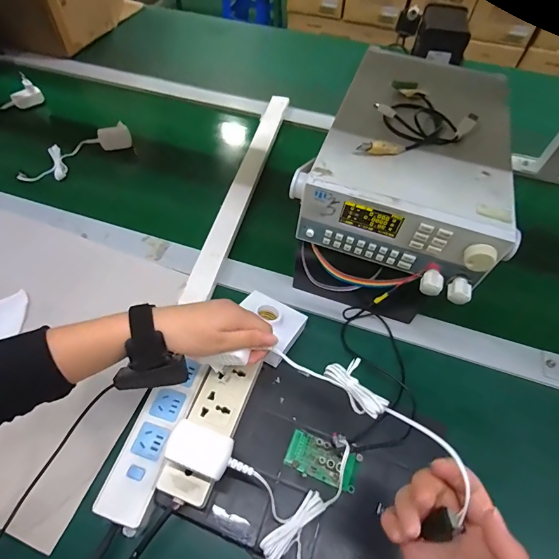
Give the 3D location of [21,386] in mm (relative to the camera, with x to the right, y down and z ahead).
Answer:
(-238, 98, 332)

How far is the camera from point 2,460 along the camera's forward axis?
425mm

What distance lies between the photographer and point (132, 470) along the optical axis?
0.387 m

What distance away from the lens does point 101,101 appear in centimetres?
89.7

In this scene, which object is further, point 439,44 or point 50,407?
point 439,44

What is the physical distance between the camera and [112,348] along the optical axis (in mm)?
348

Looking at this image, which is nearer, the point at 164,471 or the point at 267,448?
the point at 164,471

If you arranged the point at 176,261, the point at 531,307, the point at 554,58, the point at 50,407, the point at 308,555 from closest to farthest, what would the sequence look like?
the point at 308,555, the point at 50,407, the point at 176,261, the point at 531,307, the point at 554,58

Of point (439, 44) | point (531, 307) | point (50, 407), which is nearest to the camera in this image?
point (50, 407)

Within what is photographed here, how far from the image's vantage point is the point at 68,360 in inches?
12.81

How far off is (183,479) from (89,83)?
0.898 metres

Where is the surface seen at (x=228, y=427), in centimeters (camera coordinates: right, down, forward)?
(-5.6, 16.0, 39.4)

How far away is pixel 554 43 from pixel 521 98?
916mm

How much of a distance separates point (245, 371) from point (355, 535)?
0.652ft

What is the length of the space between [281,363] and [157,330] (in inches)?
7.03

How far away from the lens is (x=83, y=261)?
603 millimetres

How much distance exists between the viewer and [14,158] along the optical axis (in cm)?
85.0

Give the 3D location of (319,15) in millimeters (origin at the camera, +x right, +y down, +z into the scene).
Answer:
(214, -1416, 1950)

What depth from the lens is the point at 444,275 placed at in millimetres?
413

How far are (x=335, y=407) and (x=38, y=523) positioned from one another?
0.339 metres

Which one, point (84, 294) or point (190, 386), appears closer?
point (190, 386)

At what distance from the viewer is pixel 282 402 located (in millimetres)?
440

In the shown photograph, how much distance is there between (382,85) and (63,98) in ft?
2.486
